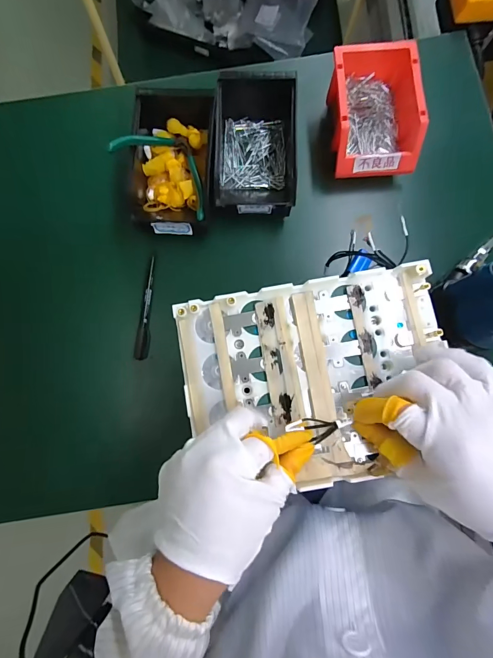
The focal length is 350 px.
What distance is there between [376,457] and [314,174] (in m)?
0.403

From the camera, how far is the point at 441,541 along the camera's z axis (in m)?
0.327

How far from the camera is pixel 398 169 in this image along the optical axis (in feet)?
1.607

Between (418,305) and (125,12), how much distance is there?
160.5 cm

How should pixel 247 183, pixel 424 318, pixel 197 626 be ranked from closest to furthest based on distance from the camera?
1. pixel 197 626
2. pixel 424 318
3. pixel 247 183

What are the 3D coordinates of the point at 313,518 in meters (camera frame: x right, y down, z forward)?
(0.061, 0.174, 0.330)

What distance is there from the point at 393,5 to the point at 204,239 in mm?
1112

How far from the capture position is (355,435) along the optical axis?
31.0cm

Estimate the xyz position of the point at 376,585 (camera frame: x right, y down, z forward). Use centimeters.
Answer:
(10.8, 21.3, 29.9)

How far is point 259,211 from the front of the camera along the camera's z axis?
47.0 centimetres

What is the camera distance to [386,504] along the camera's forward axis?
1.166ft

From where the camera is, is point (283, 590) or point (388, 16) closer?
point (283, 590)

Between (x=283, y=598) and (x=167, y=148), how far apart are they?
0.529 metres

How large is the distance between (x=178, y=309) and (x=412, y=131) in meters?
0.401

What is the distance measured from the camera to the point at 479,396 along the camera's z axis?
0.249m

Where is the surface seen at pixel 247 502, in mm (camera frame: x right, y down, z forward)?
(1, 119, 243)

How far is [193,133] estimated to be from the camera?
48.5cm

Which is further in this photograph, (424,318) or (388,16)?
(388,16)

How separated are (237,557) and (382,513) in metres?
0.175

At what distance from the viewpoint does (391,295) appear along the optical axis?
333 millimetres

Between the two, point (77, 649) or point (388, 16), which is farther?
point (388, 16)

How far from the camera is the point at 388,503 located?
1.170 ft

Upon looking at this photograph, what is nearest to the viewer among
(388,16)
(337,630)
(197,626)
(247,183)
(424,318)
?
(197,626)
